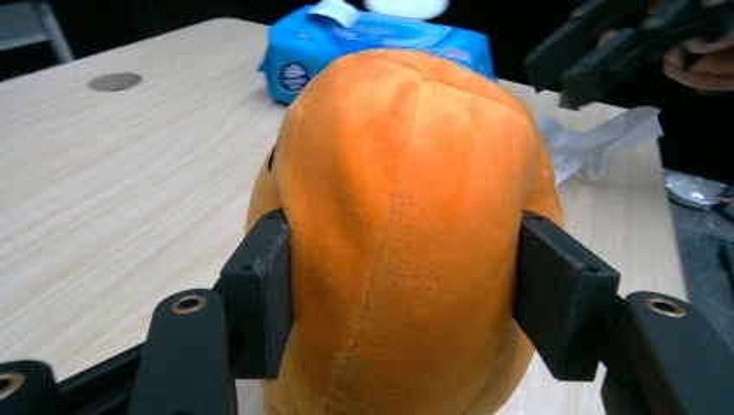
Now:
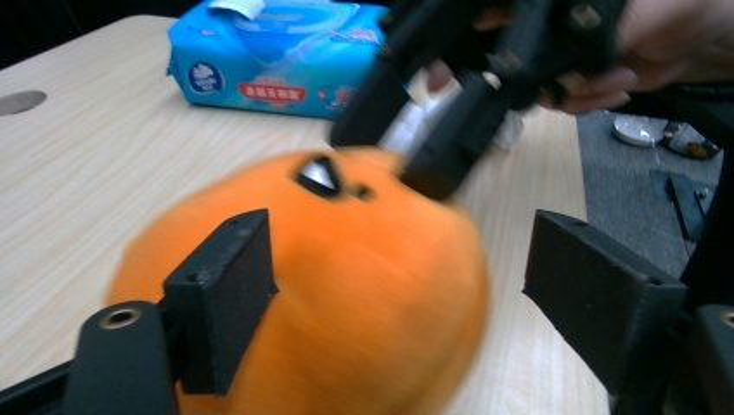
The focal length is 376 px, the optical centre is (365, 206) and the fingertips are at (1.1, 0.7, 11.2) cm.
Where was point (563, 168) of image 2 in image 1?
[649, 211]
